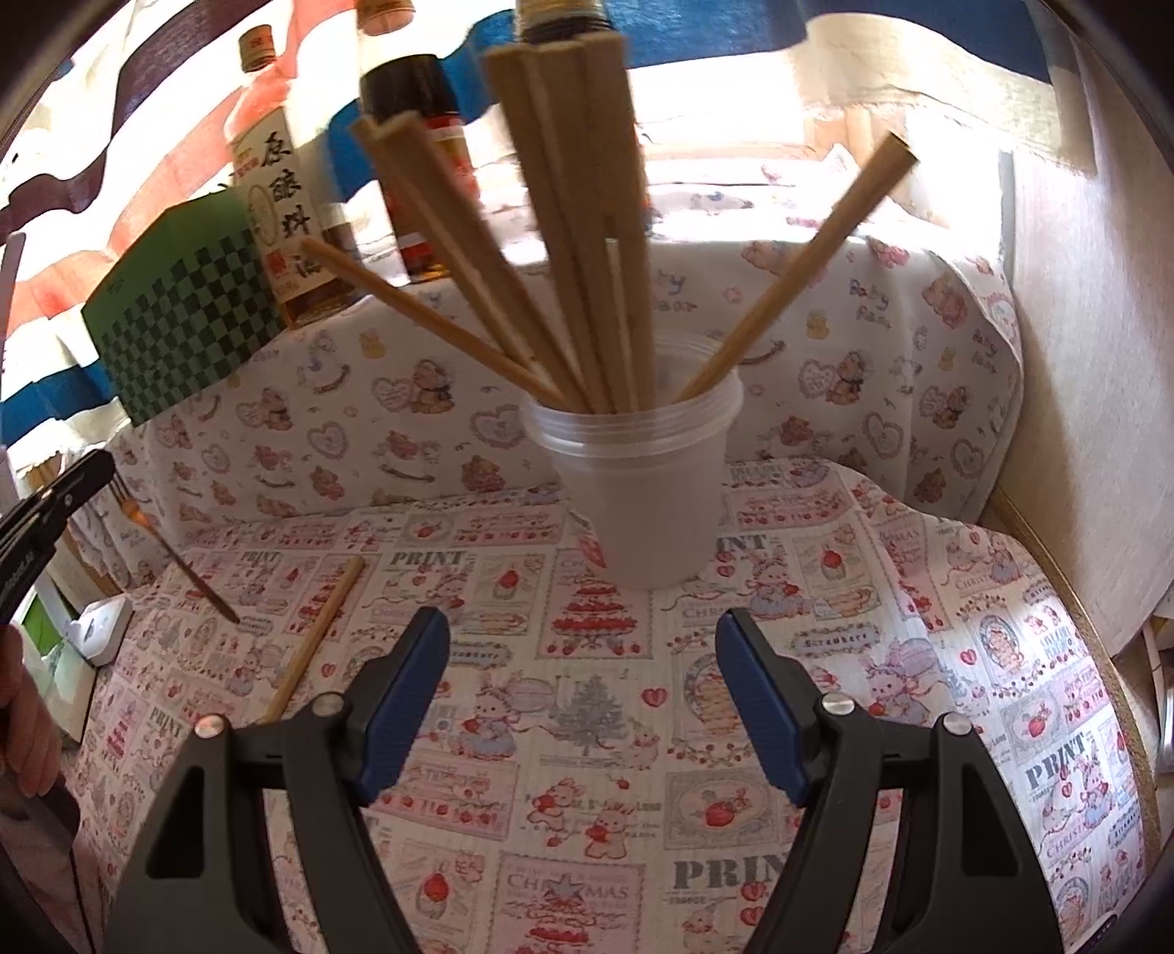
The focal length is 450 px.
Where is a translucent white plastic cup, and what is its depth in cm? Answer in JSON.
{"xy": [646, 475], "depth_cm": 17.1}
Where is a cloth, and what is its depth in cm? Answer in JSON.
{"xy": [580, 780], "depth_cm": 15.1}
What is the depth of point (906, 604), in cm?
16.7
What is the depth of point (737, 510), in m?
0.26
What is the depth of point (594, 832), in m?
0.13
